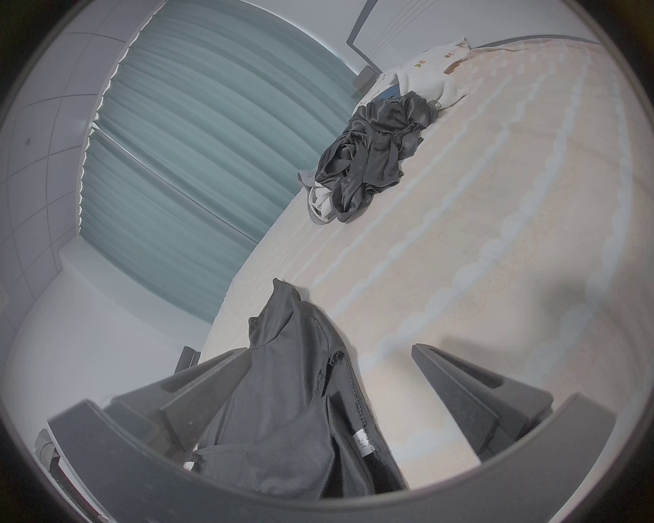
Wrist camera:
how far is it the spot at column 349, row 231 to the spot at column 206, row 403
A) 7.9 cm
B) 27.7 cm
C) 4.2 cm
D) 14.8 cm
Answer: B
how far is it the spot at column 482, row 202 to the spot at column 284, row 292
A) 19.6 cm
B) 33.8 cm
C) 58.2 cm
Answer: B
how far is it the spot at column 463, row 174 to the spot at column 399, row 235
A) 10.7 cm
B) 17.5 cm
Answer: A
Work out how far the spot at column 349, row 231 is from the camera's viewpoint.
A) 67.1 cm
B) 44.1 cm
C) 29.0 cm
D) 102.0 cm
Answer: C
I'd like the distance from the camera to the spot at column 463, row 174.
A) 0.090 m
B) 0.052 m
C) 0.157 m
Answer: C
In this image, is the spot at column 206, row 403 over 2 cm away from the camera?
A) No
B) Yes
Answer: B
